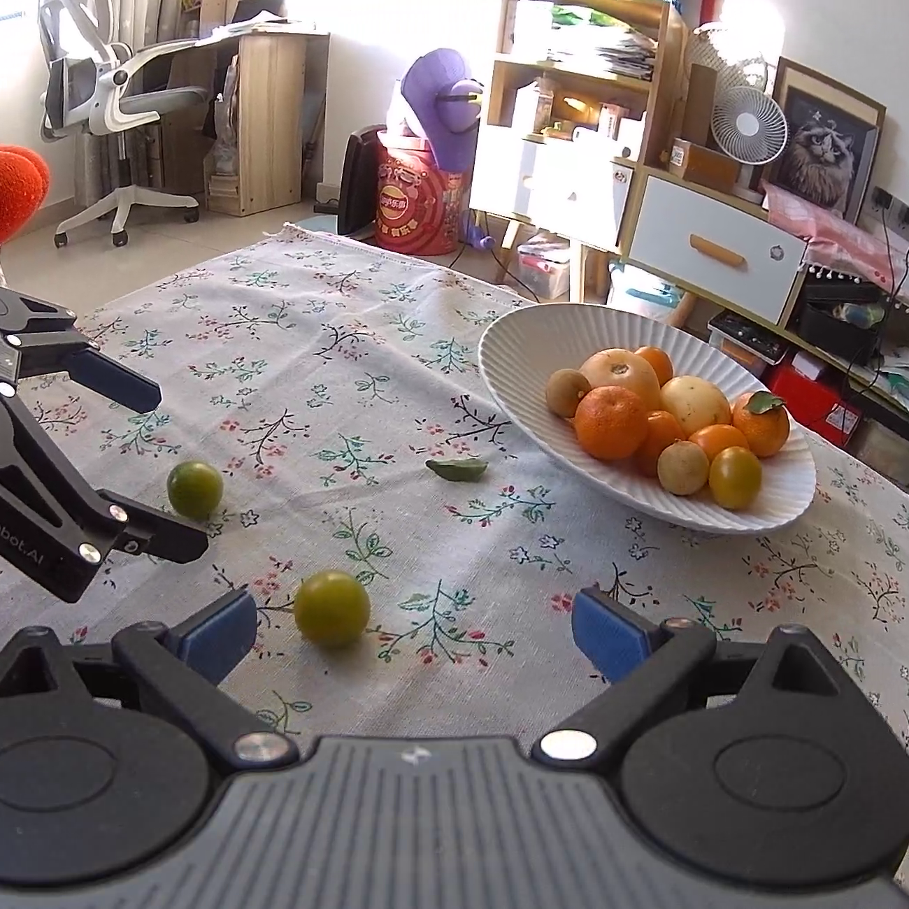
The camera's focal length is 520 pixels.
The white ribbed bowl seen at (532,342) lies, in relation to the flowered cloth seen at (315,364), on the right side of it in the image.
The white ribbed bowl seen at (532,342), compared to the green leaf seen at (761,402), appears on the left side in the image.
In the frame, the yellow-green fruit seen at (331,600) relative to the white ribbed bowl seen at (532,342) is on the left.
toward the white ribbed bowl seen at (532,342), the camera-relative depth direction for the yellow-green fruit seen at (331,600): farther
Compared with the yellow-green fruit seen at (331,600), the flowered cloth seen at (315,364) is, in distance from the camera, farther.
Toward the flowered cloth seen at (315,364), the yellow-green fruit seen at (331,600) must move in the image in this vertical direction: up.
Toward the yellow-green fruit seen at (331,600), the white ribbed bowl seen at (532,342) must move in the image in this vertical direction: down.
